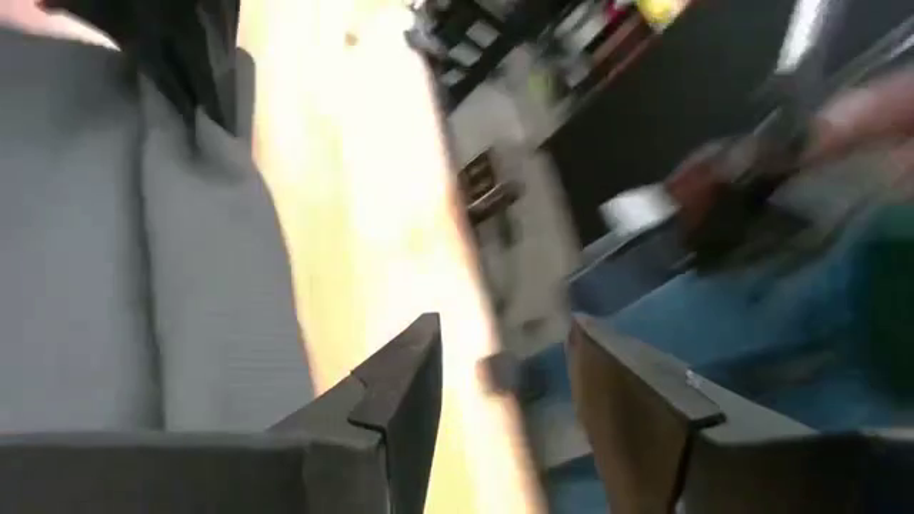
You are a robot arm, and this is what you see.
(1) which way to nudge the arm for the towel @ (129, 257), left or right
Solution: left
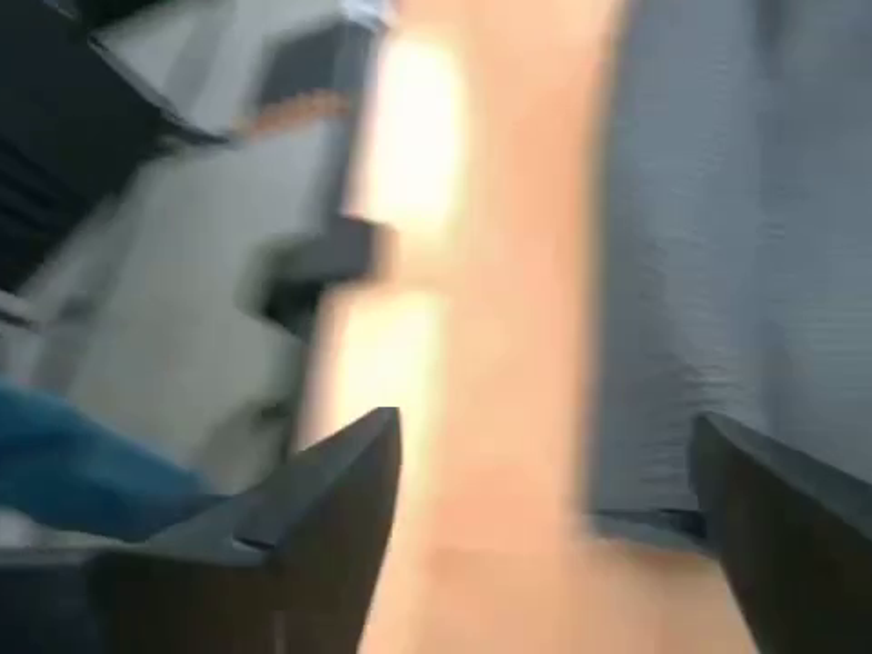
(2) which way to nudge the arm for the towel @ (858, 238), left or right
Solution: right
